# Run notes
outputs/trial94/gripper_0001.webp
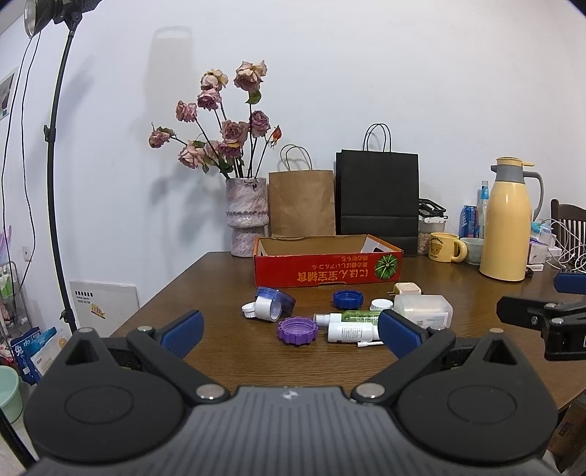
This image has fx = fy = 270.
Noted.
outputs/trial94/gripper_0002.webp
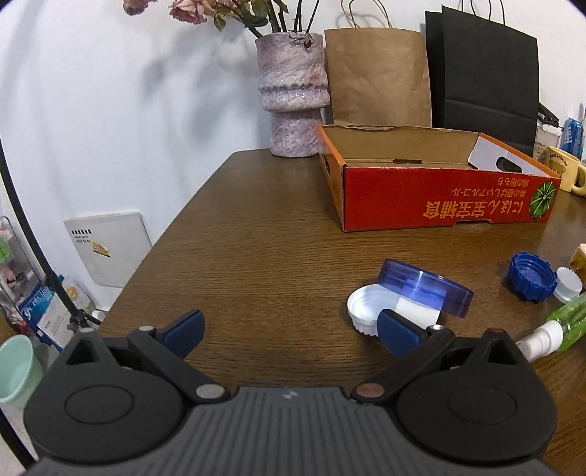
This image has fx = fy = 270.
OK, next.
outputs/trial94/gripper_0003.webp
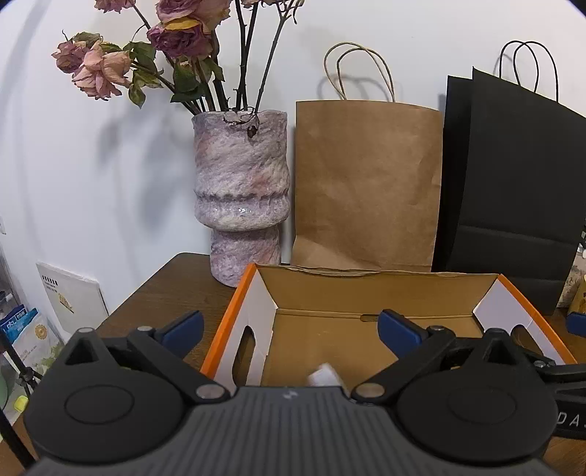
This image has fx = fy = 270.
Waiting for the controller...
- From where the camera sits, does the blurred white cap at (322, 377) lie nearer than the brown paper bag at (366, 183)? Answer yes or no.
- yes
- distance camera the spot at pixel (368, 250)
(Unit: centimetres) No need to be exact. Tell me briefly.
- That's 36 cm.
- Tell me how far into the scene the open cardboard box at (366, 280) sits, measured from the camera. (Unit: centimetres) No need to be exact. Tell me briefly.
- It's roughly 31 cm from the lens.
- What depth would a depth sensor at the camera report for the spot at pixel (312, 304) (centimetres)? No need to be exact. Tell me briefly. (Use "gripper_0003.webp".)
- I'd estimate 33 cm.
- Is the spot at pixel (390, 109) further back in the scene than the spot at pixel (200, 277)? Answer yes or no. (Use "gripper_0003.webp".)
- no
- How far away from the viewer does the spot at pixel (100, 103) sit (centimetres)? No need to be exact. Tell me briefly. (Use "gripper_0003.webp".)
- Maybe 42 cm.
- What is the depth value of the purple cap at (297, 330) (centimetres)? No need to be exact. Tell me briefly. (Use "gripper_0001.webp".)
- The camera is 36 cm from the purple cap at (297, 330).
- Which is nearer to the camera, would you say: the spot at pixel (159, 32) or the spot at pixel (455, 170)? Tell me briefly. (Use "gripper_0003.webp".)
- The spot at pixel (159, 32), by the look of it.
